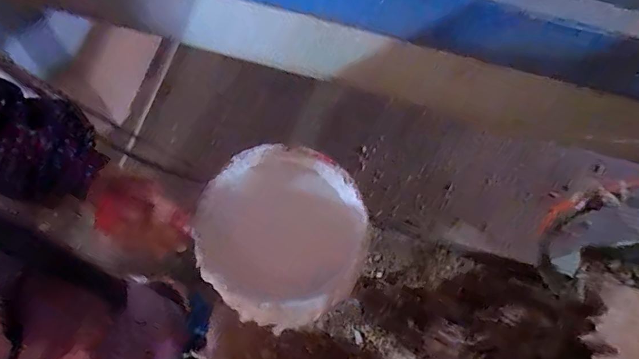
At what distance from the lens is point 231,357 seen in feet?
2.12

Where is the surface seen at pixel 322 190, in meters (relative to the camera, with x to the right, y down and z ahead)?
(0.003, 0.013, 0.505)

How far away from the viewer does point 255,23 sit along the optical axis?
1.344 ft

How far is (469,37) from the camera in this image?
1.217 ft

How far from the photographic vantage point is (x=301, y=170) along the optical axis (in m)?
0.51

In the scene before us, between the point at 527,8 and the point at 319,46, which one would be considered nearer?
the point at 527,8

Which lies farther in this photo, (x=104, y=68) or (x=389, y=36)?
(x=104, y=68)

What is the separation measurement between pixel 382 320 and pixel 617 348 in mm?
351

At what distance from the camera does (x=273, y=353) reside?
0.65 meters

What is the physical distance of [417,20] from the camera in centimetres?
36.6

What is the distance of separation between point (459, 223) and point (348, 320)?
249 millimetres

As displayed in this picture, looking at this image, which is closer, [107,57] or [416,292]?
[416,292]

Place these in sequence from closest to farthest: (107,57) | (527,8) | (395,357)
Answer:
(527,8) → (395,357) → (107,57)

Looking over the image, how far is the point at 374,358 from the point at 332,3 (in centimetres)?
49.4

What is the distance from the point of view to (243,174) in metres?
0.50

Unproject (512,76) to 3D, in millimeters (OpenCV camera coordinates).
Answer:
(171, -92, 395)

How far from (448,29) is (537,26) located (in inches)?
2.58

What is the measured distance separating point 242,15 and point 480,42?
0.21 m

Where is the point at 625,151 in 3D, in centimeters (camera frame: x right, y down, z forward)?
(30.0, -2.8, 44.3)

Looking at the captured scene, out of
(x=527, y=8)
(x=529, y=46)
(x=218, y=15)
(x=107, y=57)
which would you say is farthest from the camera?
(x=107, y=57)

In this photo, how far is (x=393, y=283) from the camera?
0.69 m

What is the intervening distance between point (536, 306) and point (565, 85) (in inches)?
12.27

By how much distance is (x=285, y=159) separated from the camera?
0.51 meters
